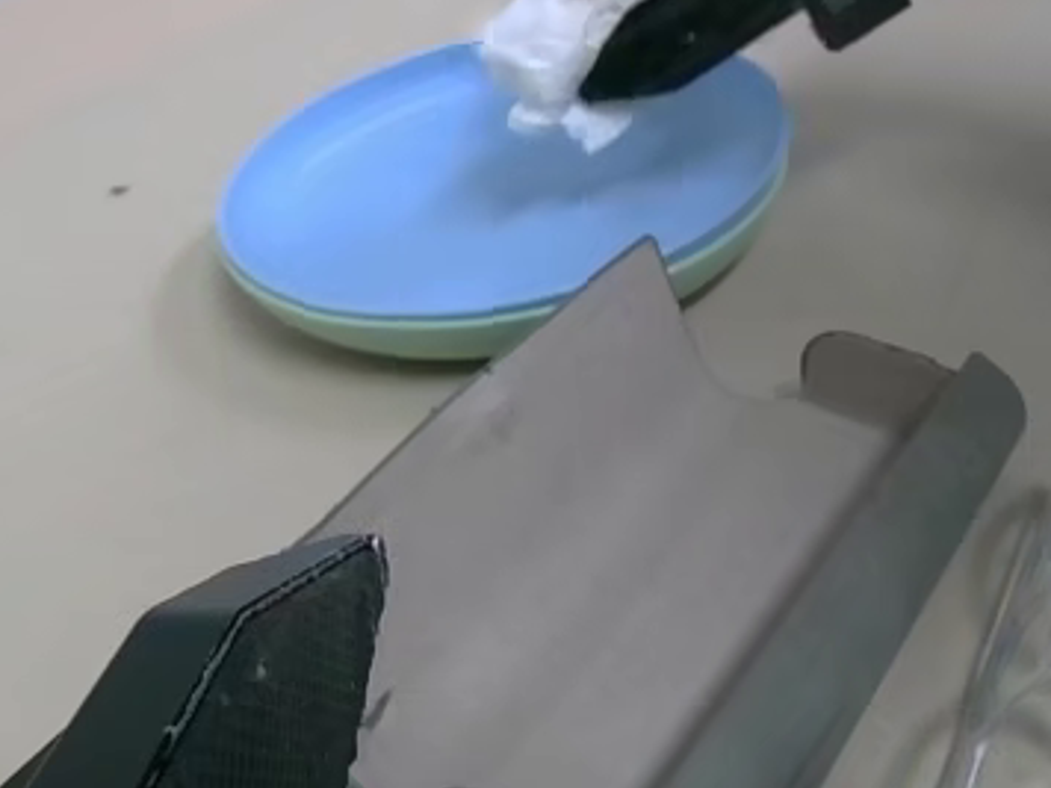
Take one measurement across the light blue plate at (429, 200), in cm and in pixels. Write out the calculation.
True span ~ 18.6 cm
Endpoints: (225, 200), (769, 200)
Span in the image = 769 - 225 = 544 px
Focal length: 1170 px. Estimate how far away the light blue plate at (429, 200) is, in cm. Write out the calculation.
Distance from the camera = focal length * true span / span in the image = 1170 * 18.6 / 544 = 40.0 cm
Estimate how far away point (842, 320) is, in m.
0.350
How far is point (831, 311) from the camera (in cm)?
35.4
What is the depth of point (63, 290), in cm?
41.8
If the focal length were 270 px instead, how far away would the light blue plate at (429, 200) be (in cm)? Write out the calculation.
Distance from the camera = focal length * true span / span in the image = 270 * 18.6 / 544 = 9.2 cm
